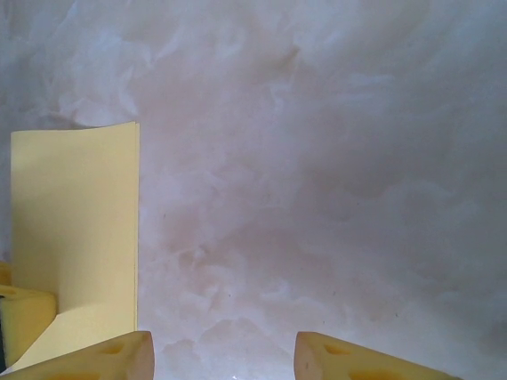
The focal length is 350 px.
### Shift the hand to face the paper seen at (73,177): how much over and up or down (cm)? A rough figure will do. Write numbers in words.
left nine centimetres and up zero centimetres

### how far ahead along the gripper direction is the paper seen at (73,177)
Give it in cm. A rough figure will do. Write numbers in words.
thirteen centimetres

